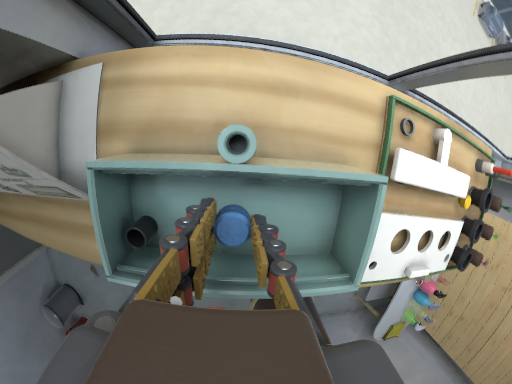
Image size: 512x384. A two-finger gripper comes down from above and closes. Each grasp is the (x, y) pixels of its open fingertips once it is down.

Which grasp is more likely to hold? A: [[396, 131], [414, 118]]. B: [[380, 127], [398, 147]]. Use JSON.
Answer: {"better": "A", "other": "misses"}

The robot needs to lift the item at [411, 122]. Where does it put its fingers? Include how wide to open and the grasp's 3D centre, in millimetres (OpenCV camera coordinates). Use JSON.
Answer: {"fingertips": [[397, 118], [414, 135]], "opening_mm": 43, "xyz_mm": [215, -92, 232]}

